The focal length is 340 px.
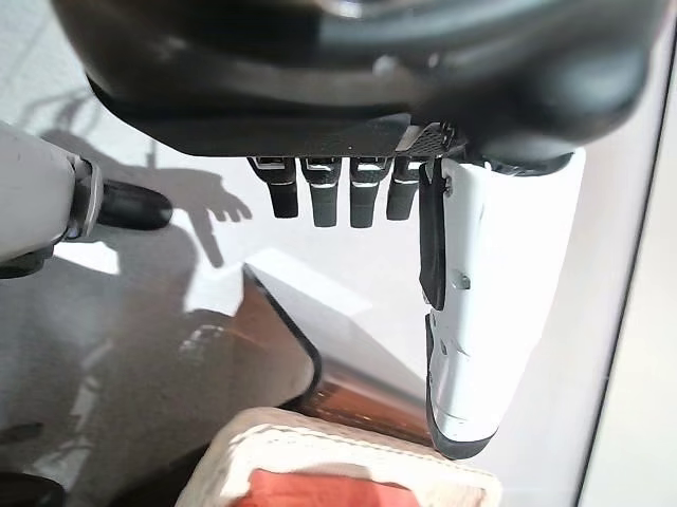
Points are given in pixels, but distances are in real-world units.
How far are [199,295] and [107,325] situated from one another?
133mm

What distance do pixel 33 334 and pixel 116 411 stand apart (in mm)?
162

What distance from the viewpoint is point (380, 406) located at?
0.34m

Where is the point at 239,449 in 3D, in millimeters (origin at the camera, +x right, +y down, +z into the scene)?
(-68, 126, 217)

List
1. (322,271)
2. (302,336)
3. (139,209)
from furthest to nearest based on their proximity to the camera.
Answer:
(322,271) > (139,209) > (302,336)

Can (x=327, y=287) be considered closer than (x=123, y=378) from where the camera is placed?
No

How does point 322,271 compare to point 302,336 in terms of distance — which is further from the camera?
point 322,271

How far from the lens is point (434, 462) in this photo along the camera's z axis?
308 millimetres

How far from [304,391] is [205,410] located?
0.39 metres

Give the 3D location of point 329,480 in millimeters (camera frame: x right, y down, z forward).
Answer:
(-14, 183, 273)

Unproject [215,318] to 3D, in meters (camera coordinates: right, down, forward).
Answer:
(-0.231, 0.121, 0.602)

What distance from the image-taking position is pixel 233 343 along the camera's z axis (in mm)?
623

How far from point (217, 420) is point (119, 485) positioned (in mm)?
156

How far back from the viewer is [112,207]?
1.545 ft

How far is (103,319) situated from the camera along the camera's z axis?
511 mm

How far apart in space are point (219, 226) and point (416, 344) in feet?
1.89

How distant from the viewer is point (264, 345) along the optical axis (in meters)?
0.66

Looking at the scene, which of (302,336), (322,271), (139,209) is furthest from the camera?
(322,271)

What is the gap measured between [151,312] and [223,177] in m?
0.25

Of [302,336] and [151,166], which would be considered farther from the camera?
[151,166]

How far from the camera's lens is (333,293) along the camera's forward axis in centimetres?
74.2

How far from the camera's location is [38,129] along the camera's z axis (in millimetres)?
459

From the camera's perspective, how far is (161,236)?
55.0 cm
